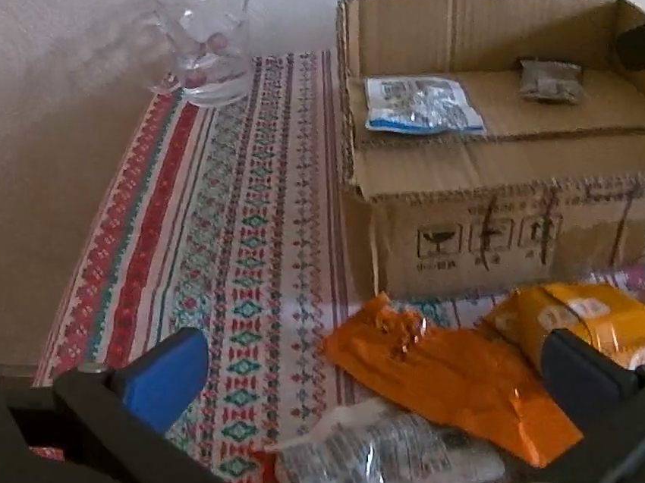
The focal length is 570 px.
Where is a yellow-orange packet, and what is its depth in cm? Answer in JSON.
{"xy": [591, 322], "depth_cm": 21.8}
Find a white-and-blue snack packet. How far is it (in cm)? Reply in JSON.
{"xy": [424, 106], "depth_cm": 37.4}
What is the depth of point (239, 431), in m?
0.229
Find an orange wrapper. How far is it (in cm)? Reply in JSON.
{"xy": [458, 375], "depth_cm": 22.6}
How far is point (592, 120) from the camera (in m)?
0.388
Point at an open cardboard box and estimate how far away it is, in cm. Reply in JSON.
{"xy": [534, 216], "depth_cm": 25.0}
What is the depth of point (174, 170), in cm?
38.4
